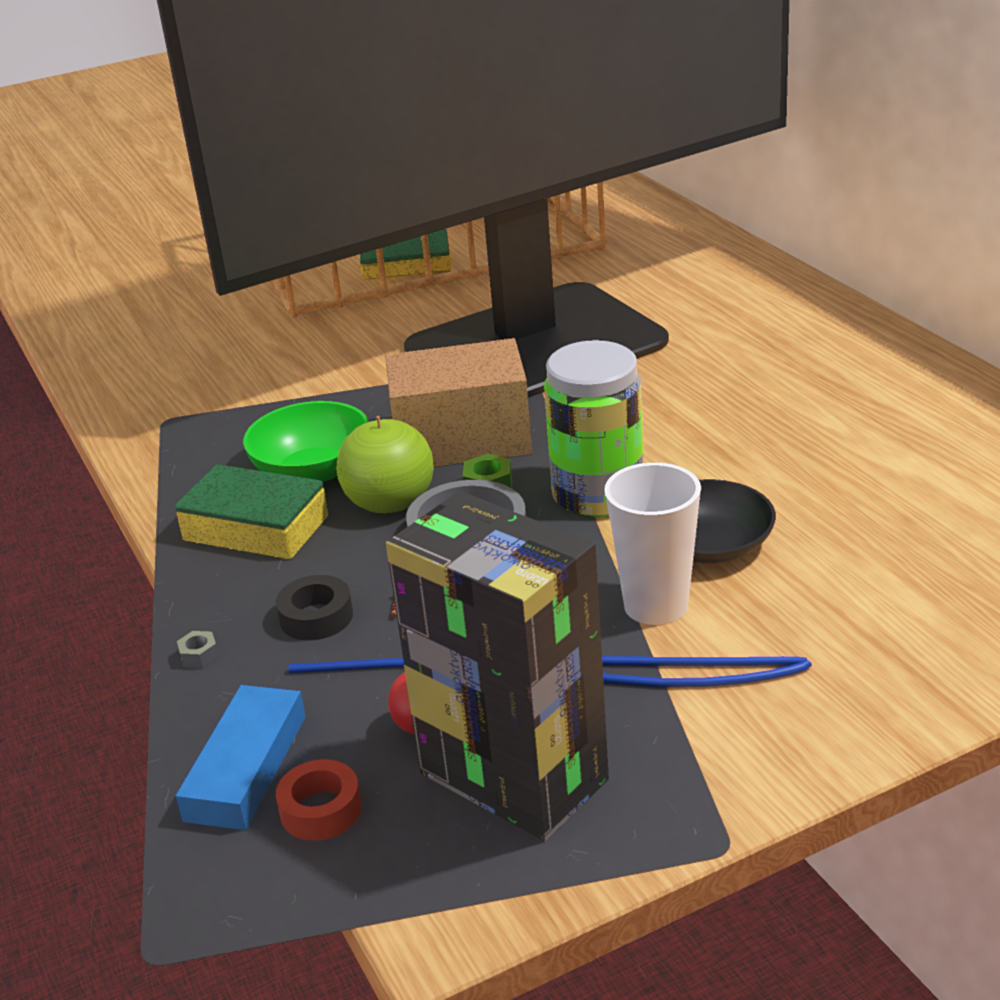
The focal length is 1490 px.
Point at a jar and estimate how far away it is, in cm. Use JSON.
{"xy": [591, 422], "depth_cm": 113.0}
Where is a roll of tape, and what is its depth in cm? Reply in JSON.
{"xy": [316, 618], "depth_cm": 107.1}
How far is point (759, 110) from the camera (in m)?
1.444
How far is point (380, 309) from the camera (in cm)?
153.8
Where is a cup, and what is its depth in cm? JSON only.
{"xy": [654, 538], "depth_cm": 101.2}
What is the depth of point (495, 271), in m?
1.398
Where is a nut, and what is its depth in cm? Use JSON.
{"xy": [197, 649], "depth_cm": 106.0}
